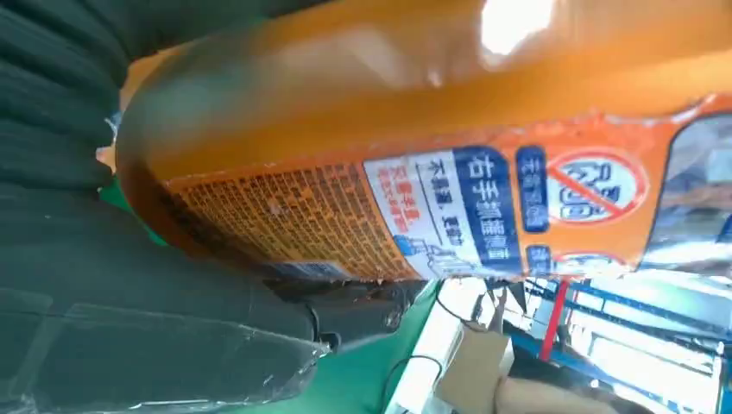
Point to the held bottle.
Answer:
(415, 155)

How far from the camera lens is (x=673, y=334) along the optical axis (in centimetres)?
233.4

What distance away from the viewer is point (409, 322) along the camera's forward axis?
2.270 feet

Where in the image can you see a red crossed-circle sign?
(598,189)

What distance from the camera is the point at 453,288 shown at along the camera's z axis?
0.818m

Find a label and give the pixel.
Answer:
(483, 216)
